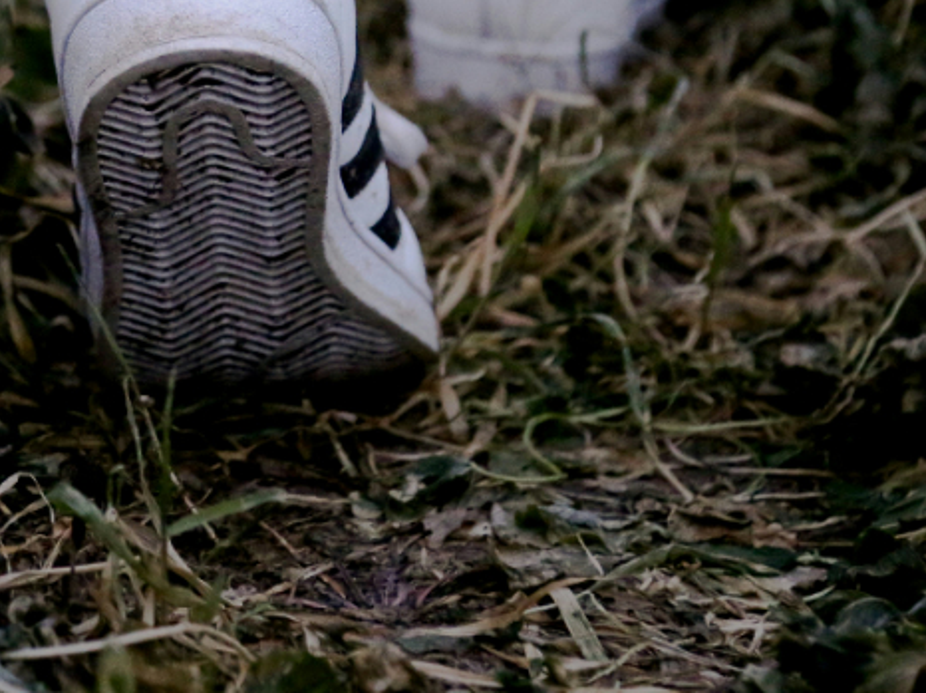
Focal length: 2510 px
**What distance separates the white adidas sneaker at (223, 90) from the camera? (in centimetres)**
Looks like 72 cm.

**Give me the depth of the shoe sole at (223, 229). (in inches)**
The depth is 30 in.

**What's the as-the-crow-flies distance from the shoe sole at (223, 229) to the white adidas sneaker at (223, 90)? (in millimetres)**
Approximately 57 mm.

